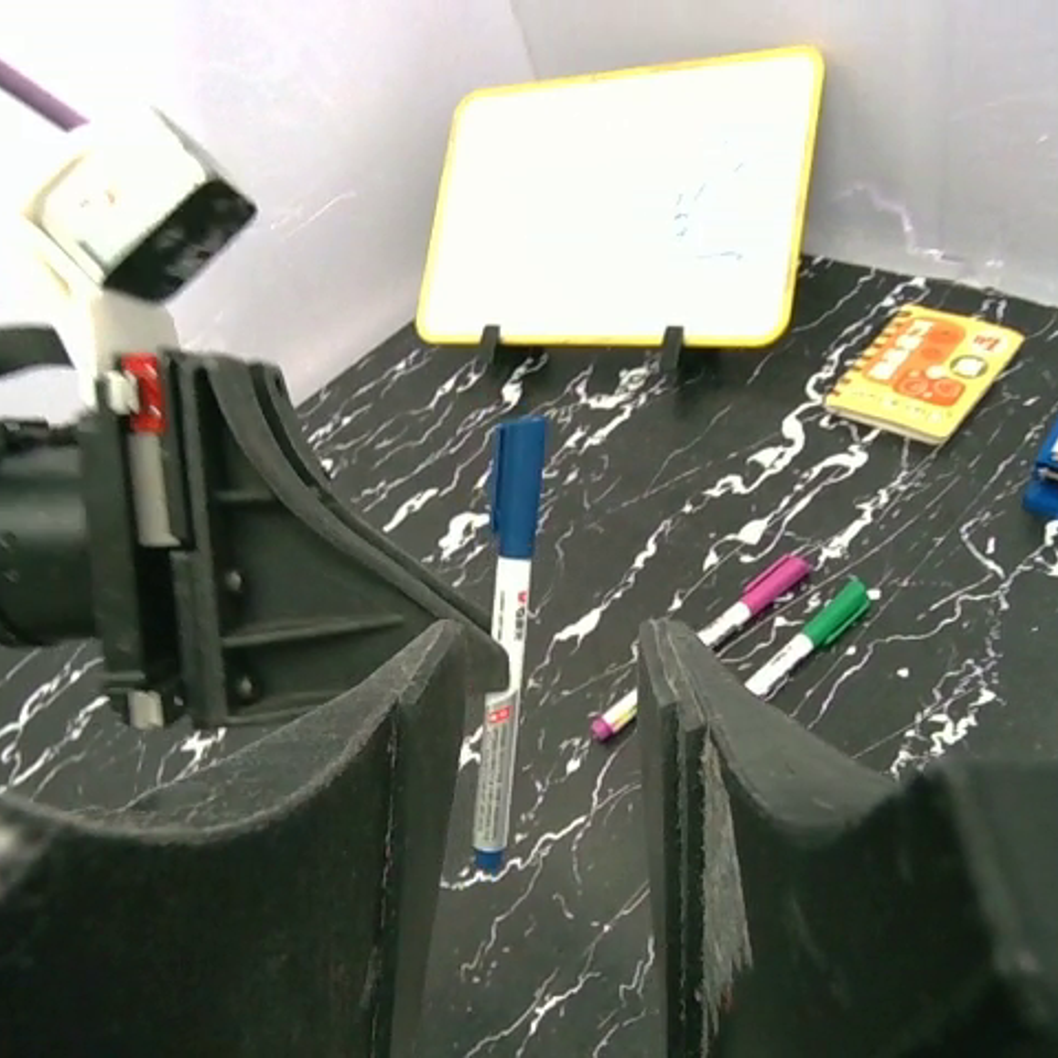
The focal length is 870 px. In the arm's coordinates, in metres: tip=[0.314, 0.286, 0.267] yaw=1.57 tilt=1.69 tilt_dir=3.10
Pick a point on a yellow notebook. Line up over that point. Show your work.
Yellow notebook: pixel (933, 362)
Spot straight below the gripper: (765, 1053)
Offset right in the picture ≈ 0.163 m
Offset up in the picture ≈ 0.353 m
Picture right, in the arm's axes = (cos(yaw), sin(yaw)) = (cos(1.57), sin(1.57)) = (0.001, 1.000)
Picture up, in the arm's axes = (-sin(yaw), cos(yaw)) = (-1.000, 0.001)
Move = offset right × picture right + offset up × picture up = 0.163 × (0.001, 1.000) + 0.353 × (-1.000, 0.001) = (-0.353, 0.163) m
Goal = tip + move = (0.314, 0.286) + (-0.353, 0.163) = (-0.039, 0.449) m
Length of the move = √((-0.353)² + 0.163²) = 0.389 m
Lined up to begin with (within 0.02 m)? 0.389 ≥ 0.02, so no
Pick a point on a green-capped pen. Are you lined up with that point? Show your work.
Green-capped pen: pixel (840, 616)
Spot straight below the gripper: (765, 1053)
Offset right in the picture ≈ 0.068 m
Offset up in the picture ≈ 0.181 m
Picture right, in the arm's axes = (cos(yaw), sin(yaw)) = (cos(1.57), sin(1.57)) = (0.001, 1.000)
Picture up, in the arm's axes = (-sin(yaw), cos(yaw)) = (-1.000, 0.001)
Move = offset right × picture right + offset up × picture up = 0.068 × (0.001, 1.000) + 0.181 × (-1.000, 0.001) = (-0.181, 0.068) m
Goal = tip + move = (0.314, 0.286) + (-0.181, 0.068) = (0.133, 0.354) m
Length of the move = √((-0.181)² + 0.068²) = 0.193 m
Lined up (within 0.02 m)? 0.193 ≥ 0.02, so no
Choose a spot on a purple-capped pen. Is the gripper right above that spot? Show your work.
Purple-capped pen: pixel (790, 571)
Spot straight below the gripper: (765, 1053)
Offset right in the picture ≈ 0.050 m
Offset up in the picture ≈ 0.214 m
Picture right, in the arm's axes = (cos(yaw), sin(yaw)) = (cos(1.57), sin(1.57)) = (0.001, 1.000)
Picture up, in the arm's axes = (-sin(yaw), cos(yaw)) = (-1.000, 0.001)
Move = offset right × picture right + offset up × picture up = 0.050 × (0.001, 1.000) + 0.214 × (-1.000, 0.001) = (-0.214, 0.050) m
Goal = tip + move = (0.314, 0.286) + (-0.214, 0.050) = (0.100, 0.336) m
Length of the move = √((-0.214)² + 0.050²) = 0.220 m
Lined up (within 0.02 m)? 0.220 ≥ 0.02, so no
